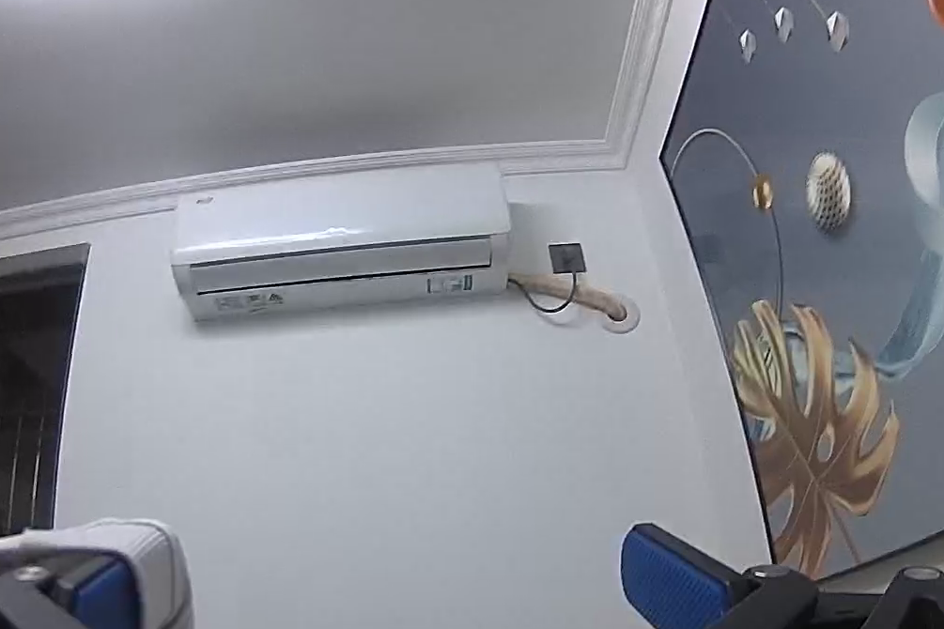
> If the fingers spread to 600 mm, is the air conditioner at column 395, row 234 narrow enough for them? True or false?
true
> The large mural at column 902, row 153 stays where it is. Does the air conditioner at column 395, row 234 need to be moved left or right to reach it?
right
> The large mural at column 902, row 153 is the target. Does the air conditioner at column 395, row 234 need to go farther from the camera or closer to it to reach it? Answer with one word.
closer
